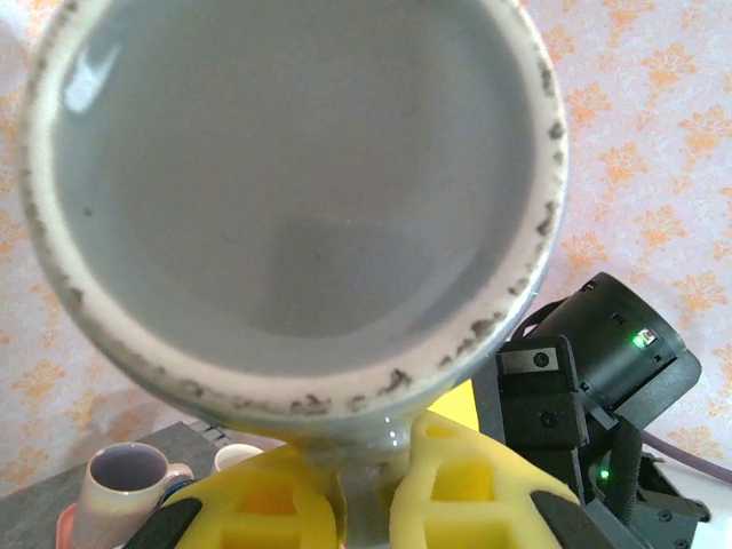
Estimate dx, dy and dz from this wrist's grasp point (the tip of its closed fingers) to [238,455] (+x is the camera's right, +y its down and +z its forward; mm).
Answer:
(-173, 219, 538)

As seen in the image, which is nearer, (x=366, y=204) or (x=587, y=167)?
(x=366, y=204)

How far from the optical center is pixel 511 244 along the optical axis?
0.182 feet

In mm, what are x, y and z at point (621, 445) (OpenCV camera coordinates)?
(132, 86, 225)

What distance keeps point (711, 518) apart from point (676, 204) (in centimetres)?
46.2

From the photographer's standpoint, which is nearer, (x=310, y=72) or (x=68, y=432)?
(x=310, y=72)

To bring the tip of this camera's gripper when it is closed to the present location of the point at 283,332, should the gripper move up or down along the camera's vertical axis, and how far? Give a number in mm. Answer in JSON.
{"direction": "up", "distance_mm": 27}

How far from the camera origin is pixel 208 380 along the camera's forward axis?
4.9 centimetres

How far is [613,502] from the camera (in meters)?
0.212

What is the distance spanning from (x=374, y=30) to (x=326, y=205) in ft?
0.081

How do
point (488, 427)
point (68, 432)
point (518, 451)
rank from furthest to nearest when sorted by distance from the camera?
1. point (68, 432)
2. point (518, 451)
3. point (488, 427)

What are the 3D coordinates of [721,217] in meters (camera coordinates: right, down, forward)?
(0.448, -0.072, 0.553)

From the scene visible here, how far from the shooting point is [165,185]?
6.0 cm

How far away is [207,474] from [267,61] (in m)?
0.778

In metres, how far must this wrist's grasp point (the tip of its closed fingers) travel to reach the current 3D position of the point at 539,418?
0.102

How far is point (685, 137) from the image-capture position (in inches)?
22.12

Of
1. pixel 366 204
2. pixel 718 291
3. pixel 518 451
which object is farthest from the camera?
pixel 718 291

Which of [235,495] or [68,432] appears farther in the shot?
[68,432]

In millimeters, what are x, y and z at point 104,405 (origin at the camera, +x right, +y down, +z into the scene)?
(-375, 191, 654)

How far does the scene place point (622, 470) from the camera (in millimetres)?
216

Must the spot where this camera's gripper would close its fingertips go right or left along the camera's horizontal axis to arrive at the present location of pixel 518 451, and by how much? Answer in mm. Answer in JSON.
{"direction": "right", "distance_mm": 58}

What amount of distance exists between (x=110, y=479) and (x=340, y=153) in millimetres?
601

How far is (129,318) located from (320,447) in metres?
0.030

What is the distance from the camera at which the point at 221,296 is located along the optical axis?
0.058 metres

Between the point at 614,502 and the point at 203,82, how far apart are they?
247 millimetres

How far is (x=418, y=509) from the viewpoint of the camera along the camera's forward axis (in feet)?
0.197

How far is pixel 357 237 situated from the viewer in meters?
0.060
